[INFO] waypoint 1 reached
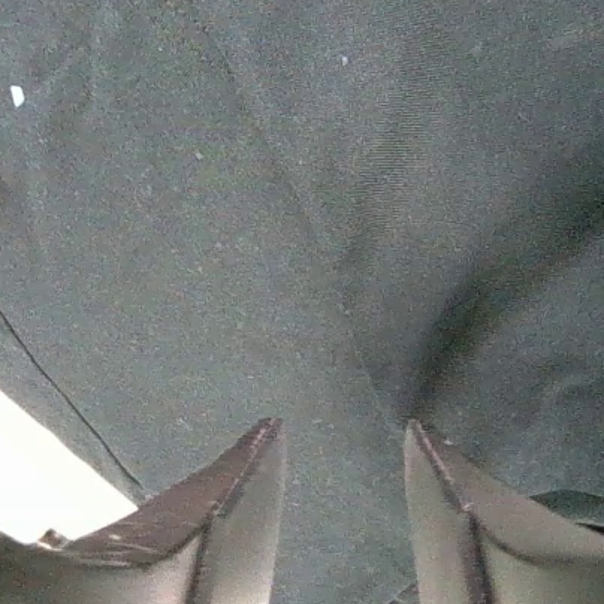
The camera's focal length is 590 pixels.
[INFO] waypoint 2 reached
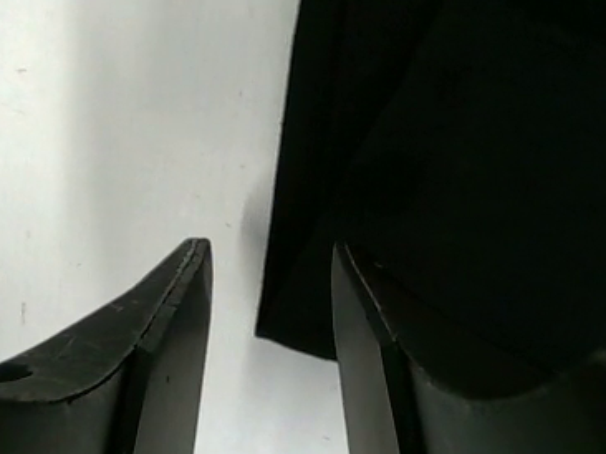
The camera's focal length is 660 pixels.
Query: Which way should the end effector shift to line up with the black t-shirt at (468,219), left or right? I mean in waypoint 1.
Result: Right
